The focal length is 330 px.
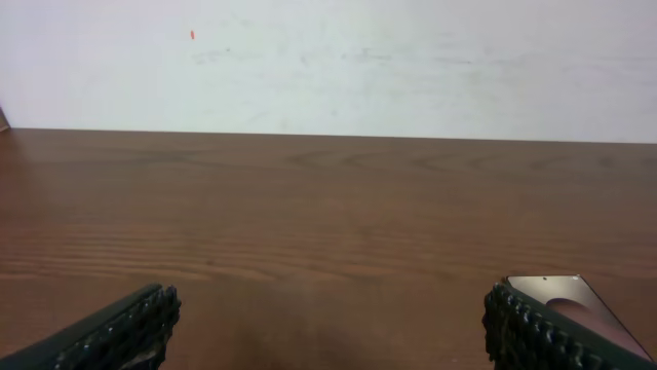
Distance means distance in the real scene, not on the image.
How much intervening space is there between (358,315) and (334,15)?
17.42 inches

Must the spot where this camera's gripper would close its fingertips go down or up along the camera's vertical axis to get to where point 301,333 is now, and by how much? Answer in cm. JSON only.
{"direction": "down", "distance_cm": 8.6}

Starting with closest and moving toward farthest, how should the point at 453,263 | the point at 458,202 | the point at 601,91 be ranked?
the point at 453,263, the point at 458,202, the point at 601,91

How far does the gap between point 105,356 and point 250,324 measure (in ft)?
0.720

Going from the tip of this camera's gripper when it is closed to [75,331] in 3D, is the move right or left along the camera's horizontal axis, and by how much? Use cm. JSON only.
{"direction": "left", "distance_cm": 5.0}

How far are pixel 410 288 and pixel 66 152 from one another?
554 millimetres

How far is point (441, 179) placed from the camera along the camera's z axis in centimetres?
49.8

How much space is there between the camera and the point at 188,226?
379 mm

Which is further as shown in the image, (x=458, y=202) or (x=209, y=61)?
(x=209, y=61)

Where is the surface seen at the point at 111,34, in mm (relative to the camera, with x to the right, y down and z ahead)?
(-348, -239, 522)

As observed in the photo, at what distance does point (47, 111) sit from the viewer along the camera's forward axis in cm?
57.9

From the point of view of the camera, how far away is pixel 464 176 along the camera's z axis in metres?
0.507

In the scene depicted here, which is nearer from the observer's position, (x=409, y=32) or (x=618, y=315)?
(x=618, y=315)

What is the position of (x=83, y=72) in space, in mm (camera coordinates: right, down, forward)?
(-412, -188, 549)

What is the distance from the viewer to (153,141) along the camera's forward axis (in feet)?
1.866

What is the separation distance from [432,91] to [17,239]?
1.971 ft

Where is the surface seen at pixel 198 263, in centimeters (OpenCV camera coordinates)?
(-13.2, 7.7, 33.0)

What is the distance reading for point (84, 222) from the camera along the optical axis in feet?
1.235

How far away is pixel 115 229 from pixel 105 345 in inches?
13.98

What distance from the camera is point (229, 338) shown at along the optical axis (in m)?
0.262

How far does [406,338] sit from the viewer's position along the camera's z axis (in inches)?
10.62

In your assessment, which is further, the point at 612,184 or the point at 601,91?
the point at 601,91

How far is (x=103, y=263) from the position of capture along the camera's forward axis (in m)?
0.324

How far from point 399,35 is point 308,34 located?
0.147 metres

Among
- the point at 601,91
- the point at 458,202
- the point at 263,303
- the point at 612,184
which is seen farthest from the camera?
the point at 601,91

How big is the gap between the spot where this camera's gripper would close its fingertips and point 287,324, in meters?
0.202

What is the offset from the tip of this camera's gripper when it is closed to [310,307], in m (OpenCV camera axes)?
(-0.017, 0.073, 0.196)
